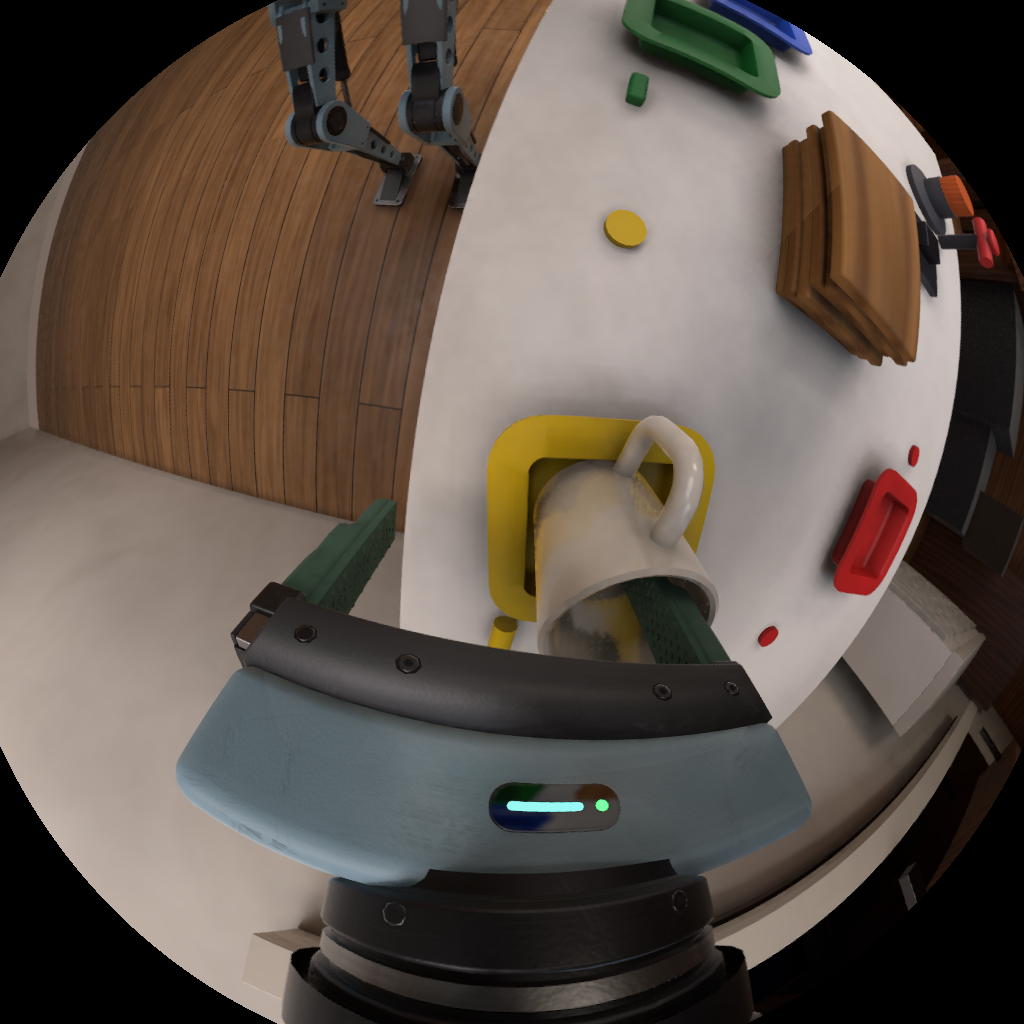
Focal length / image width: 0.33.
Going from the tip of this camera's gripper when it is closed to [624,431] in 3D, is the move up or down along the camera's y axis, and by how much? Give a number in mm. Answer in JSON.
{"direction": "up", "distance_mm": 55}

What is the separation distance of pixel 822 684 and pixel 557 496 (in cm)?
127.6

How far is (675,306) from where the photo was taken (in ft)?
0.51

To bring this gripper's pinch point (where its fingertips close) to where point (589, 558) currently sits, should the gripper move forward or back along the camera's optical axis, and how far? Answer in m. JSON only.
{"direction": "back", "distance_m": 0.036}

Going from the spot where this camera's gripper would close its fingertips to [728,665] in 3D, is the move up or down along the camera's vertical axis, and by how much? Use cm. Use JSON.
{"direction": "down", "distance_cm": 2.4}

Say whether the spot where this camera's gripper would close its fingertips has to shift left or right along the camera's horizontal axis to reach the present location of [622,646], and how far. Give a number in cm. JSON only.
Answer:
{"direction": "right", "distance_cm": 5.4}

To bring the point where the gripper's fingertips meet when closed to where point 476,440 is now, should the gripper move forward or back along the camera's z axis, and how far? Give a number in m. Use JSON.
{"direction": "forward", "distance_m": 0.039}

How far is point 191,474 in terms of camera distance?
0.97 metres

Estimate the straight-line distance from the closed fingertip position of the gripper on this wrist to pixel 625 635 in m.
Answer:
0.07

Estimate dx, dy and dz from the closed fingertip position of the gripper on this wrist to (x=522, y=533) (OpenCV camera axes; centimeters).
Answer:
(0.4, -0.4, 2.9)

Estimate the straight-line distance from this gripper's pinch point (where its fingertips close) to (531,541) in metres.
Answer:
0.06

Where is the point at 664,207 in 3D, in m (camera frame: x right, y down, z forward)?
(0.090, -0.179, 0.128)

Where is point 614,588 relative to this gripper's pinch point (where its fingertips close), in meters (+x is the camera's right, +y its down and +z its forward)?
(0.057, 0.029, 0.034)

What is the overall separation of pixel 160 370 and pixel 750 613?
6.234ft

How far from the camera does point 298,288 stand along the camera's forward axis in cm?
73.1

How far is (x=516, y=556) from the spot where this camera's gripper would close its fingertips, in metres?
0.04

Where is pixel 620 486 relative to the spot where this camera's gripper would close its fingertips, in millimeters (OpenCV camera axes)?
(47, -27, -4)

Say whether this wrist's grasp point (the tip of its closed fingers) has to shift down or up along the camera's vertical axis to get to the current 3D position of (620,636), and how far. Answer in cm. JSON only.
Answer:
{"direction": "down", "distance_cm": 4.9}

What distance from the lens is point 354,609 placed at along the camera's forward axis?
70.4cm
